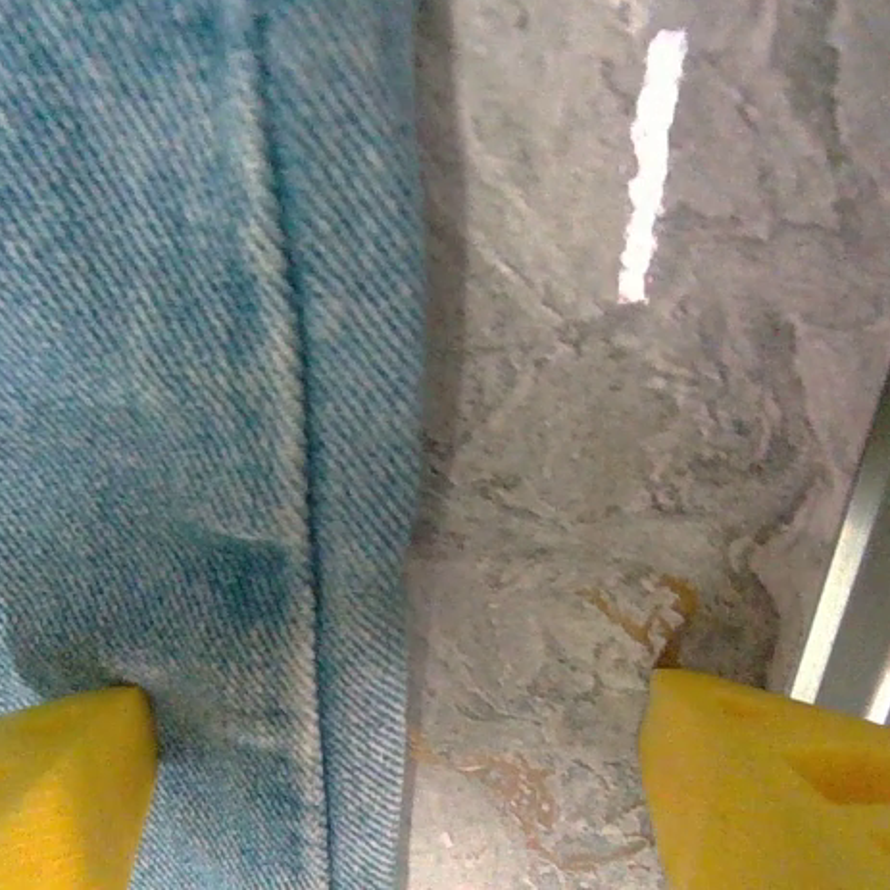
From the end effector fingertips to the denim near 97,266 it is 2.5in.
